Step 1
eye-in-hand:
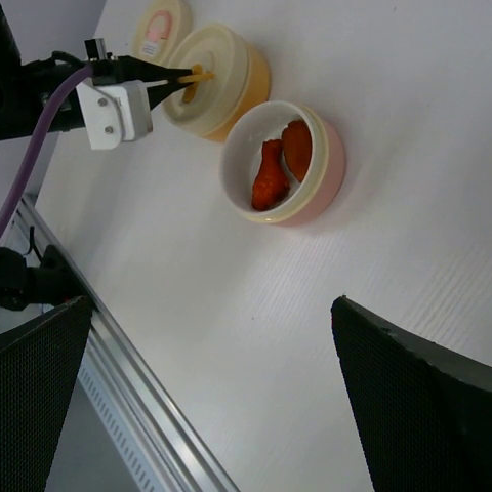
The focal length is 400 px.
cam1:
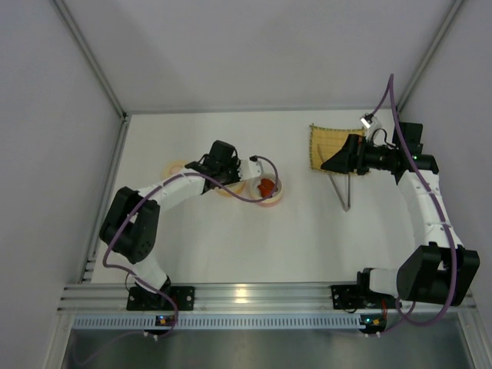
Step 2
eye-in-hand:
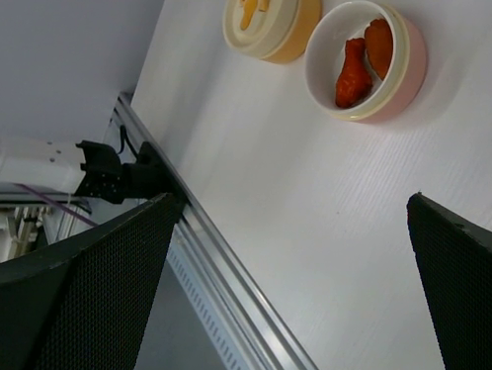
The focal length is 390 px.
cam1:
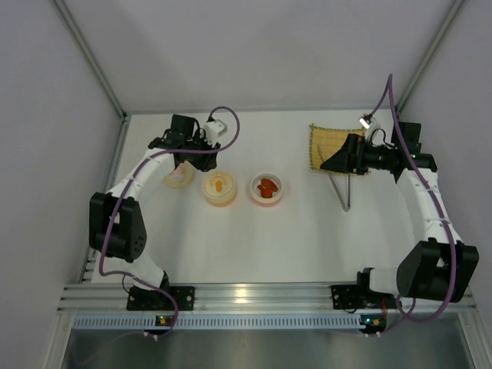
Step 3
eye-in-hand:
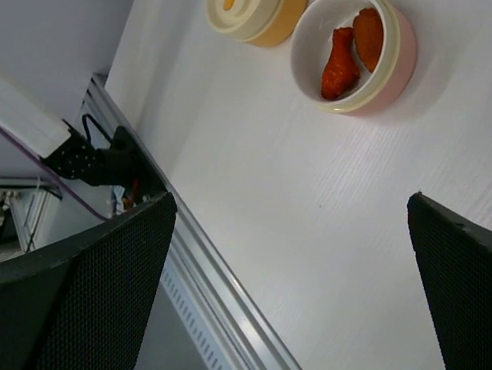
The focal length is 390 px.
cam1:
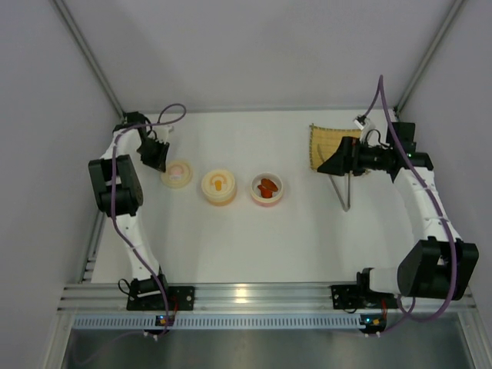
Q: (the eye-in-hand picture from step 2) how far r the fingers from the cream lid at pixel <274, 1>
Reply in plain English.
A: Around 34.3 centimetres to the cream lid at pixel <274, 1>.
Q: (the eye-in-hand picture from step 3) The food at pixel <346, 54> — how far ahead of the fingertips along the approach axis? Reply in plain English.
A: Looks like 22.4 centimetres.
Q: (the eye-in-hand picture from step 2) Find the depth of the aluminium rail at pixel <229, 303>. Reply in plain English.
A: It's roughly 53.8 centimetres from the lens.
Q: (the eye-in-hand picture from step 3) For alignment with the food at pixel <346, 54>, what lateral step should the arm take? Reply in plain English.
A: 5.0 centimetres right to line up with the food at pixel <346, 54>.
